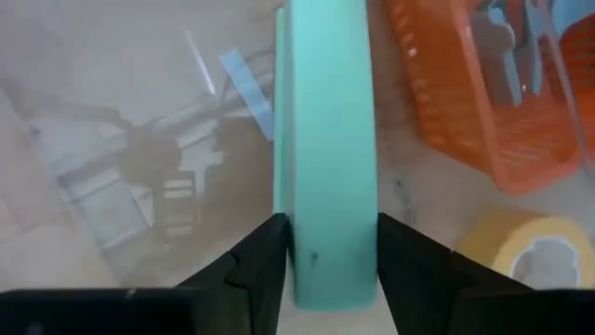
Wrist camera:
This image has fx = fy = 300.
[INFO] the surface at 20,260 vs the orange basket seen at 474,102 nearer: the orange basket seen at 474,102
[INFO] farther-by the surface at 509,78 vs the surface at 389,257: 5 cm
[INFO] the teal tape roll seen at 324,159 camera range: 10 cm
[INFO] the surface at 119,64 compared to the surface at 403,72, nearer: the surface at 119,64
